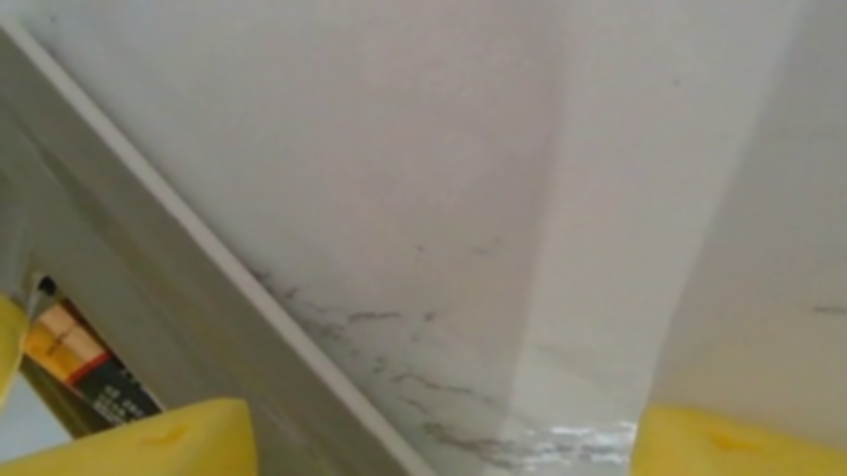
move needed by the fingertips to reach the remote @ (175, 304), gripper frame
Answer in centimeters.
left by 3.8, up by 1.3 and forward by 1.2
